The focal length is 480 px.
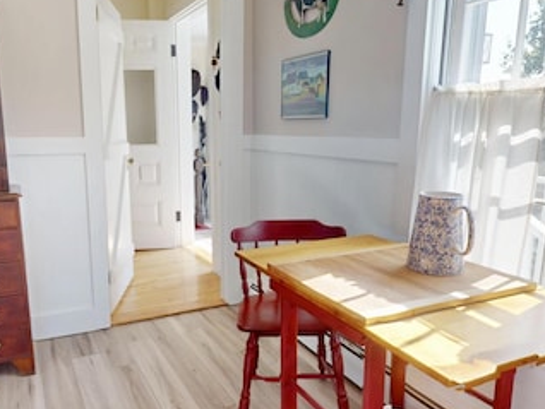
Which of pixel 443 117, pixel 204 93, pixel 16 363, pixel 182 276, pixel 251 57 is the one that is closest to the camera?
pixel 443 117

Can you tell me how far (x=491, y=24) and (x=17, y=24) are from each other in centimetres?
211

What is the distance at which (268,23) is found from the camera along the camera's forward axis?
2.75 metres

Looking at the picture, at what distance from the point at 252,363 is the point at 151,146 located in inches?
113

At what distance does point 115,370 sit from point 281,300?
1.26 m

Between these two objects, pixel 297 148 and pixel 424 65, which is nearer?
pixel 424 65

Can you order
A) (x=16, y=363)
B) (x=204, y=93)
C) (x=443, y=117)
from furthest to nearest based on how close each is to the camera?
(x=204, y=93), (x=16, y=363), (x=443, y=117)

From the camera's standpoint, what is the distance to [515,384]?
58.3 inches

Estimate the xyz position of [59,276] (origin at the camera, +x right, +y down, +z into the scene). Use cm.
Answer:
(-119, 40, 260)

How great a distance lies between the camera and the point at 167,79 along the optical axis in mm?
4102

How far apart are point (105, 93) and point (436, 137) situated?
196 centimetres

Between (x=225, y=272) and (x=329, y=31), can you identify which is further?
(x=225, y=272)

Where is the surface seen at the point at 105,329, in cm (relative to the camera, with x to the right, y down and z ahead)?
(-98, 74, 273)

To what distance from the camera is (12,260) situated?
6.84 ft

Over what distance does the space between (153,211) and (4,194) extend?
232 cm

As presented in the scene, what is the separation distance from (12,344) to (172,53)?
2.73 meters

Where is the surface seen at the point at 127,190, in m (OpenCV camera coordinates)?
(-1.05, -0.09, 3.39)

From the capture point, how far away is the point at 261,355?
2504mm

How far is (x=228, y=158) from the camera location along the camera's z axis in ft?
9.80

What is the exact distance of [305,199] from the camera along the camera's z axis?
251 cm

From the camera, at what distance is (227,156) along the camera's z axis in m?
2.98

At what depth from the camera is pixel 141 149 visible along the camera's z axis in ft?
13.9

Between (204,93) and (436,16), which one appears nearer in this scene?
(436,16)
